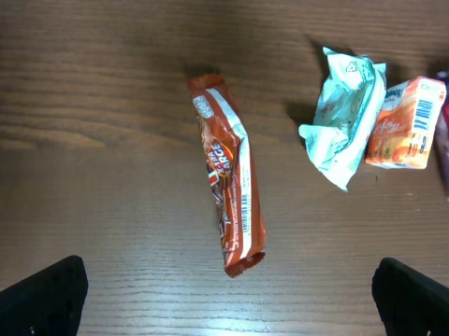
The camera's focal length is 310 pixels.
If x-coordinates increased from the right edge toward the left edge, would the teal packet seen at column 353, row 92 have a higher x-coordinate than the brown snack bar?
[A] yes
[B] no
B

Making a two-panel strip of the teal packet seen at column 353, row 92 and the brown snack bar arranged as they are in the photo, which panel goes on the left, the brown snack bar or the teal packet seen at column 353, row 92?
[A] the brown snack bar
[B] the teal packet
A

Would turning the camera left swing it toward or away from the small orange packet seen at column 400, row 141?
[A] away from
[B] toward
A

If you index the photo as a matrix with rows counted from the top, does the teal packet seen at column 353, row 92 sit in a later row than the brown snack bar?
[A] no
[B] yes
A

